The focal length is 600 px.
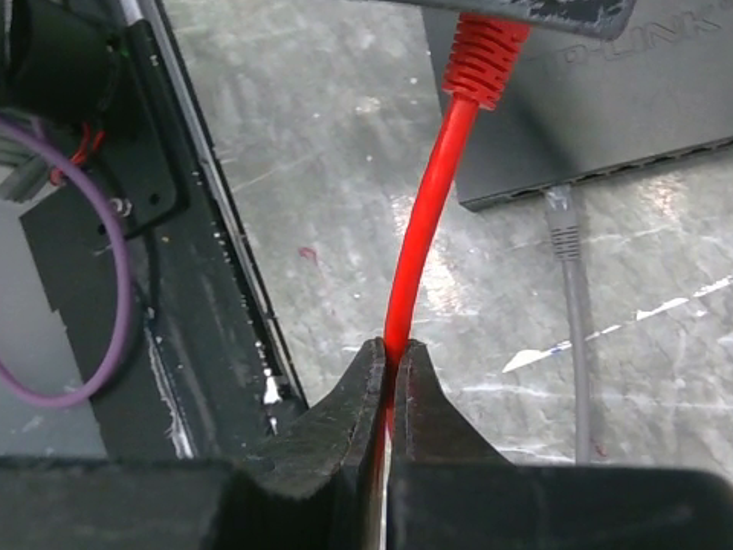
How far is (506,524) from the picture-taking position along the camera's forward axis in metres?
0.031

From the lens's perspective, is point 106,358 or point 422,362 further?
point 106,358

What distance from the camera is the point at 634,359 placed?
258mm

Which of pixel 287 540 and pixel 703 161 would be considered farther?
pixel 703 161

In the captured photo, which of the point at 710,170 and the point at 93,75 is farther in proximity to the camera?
the point at 93,75

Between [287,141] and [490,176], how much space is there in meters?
0.121

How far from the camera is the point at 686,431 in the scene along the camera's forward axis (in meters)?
0.249

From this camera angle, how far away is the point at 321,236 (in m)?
0.318

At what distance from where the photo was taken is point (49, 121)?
350 millimetres

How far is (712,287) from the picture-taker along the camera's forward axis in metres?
0.247

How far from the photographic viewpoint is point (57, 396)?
37.7cm

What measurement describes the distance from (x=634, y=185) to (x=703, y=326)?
0.224 ft

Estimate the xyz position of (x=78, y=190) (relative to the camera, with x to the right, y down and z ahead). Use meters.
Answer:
(-0.170, -0.050, 0.371)

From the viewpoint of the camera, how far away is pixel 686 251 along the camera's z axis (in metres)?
0.251

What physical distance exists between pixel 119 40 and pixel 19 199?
4.69 inches

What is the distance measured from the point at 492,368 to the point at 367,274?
79mm

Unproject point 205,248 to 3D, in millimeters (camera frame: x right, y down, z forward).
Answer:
(-88, -15, 341)
